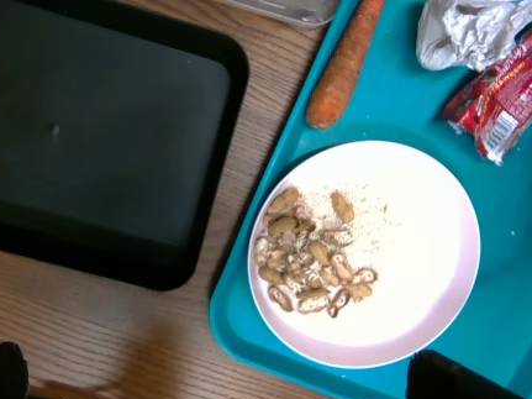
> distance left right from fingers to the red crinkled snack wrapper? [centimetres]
right by 20.1
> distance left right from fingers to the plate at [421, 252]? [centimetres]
right by 16.9
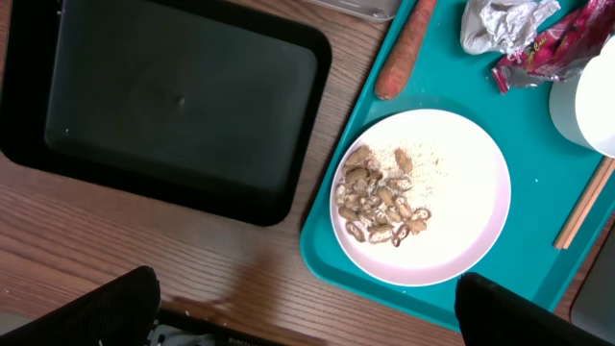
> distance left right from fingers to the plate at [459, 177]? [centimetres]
right by 16.0
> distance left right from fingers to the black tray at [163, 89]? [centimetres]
left by 14.2
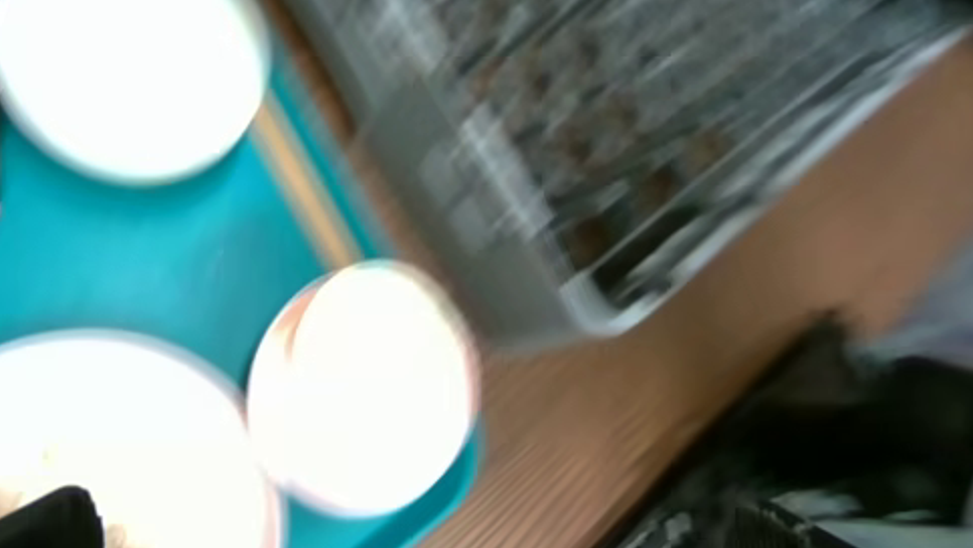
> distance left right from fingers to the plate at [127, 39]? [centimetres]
left by 13.6
